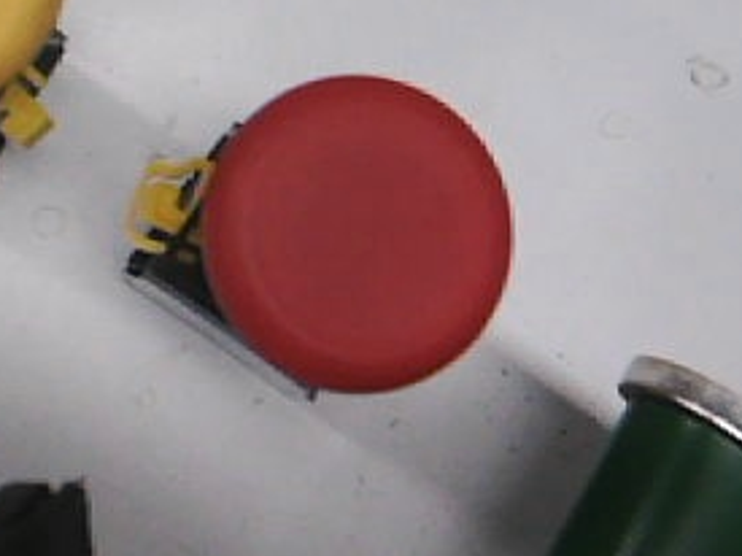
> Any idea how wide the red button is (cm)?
3.8 centimeters.
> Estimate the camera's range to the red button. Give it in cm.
15.9 centimeters.
